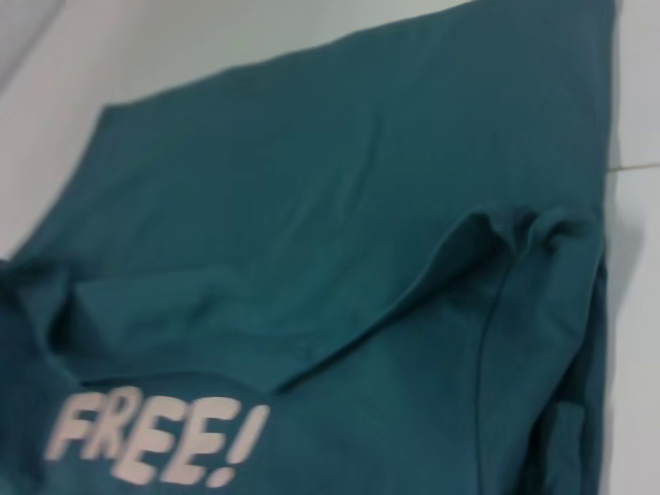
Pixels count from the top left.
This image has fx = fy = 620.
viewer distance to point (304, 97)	54.1cm.
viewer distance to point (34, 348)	49.9cm.
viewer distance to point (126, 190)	58.8cm.
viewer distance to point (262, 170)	50.6cm.
